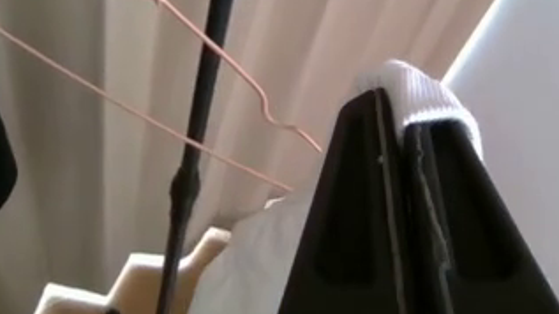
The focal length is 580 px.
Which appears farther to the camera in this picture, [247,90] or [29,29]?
[247,90]

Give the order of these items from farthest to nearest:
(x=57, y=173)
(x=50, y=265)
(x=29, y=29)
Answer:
1. (x=50, y=265)
2. (x=57, y=173)
3. (x=29, y=29)

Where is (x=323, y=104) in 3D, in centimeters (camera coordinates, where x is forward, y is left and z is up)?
(132.5, -10.7, 11.9)

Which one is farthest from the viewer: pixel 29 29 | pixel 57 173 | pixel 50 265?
pixel 50 265

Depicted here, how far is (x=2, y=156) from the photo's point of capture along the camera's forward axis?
76.7 centimetres

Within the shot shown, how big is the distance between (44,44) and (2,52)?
5.0 cm

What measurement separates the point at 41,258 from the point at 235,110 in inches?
19.34

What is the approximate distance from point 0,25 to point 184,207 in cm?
31.6

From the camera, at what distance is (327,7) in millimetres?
1054

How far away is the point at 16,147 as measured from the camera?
952 millimetres

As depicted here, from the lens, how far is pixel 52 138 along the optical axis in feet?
3.143

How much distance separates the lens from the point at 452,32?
4.562 feet

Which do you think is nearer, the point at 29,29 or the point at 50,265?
the point at 29,29

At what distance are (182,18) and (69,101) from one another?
0.205m

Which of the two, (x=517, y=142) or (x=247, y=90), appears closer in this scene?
(x=247, y=90)

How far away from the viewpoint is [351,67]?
4.147 ft

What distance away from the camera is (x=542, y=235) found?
1.488 meters

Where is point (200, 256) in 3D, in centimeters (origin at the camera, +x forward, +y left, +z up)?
(155.1, 19.7, -25.9)

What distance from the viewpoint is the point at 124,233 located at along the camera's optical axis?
1.273 metres

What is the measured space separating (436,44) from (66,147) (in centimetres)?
88.7

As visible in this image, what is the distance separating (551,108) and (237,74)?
0.790 meters

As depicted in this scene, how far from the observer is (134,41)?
2.893ft

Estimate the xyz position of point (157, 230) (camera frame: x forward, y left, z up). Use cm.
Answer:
(138.2, 27.1, -16.8)
